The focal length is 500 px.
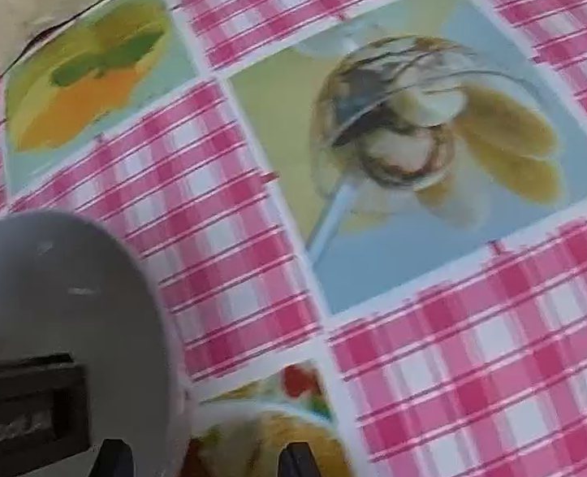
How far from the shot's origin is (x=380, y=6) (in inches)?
7.93

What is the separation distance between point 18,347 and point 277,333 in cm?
8.8

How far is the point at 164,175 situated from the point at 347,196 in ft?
0.248

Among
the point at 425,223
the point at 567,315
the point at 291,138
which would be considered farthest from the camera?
the point at 291,138

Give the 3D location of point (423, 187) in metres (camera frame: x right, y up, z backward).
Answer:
(0.044, 0.018, -0.164)

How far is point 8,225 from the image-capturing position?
0.463ft

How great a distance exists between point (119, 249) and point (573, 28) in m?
0.196

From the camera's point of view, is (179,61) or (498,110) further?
(179,61)

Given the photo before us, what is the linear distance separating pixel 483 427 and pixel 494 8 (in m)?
0.165

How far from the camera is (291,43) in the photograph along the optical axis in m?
0.205

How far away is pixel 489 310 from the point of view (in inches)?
5.61

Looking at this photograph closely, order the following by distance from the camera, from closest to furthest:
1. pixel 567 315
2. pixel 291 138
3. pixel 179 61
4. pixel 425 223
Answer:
pixel 567 315 → pixel 425 223 → pixel 291 138 → pixel 179 61

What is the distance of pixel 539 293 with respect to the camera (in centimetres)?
14.0

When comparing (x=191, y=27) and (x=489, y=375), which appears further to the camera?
(x=191, y=27)

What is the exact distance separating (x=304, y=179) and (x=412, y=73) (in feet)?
0.201

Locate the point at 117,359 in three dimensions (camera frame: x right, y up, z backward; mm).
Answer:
(-53, -36, -142)

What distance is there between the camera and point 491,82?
0.173 meters

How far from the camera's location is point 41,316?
0.486ft

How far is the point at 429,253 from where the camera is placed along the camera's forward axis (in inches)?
6.09

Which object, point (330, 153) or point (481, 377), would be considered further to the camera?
point (330, 153)

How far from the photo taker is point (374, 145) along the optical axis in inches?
6.91

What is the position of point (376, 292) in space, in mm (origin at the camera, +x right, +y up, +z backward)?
(26, -16, -154)

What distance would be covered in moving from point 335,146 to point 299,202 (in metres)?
0.025
